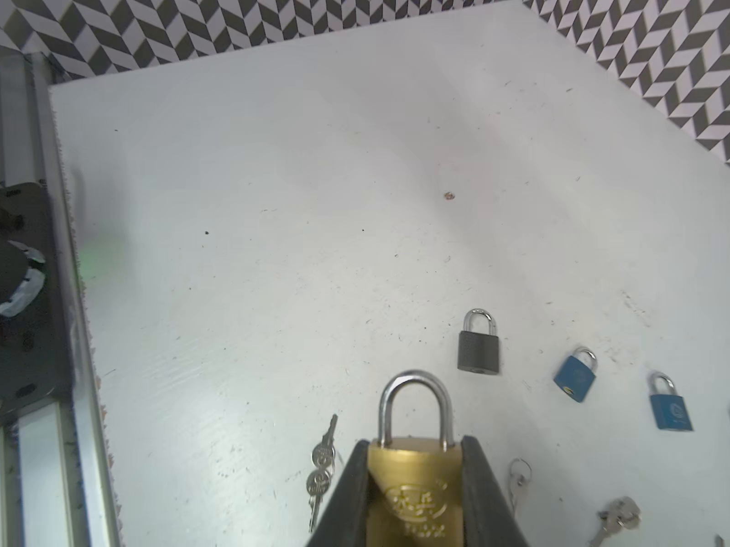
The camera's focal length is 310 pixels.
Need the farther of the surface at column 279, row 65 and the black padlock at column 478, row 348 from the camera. The surface at column 279, row 65
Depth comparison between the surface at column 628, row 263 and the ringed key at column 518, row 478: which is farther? The surface at column 628, row 263
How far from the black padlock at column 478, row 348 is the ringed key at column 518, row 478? 0.088 meters
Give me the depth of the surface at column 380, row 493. 0.071 meters
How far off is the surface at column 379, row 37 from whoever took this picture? 0.478 meters
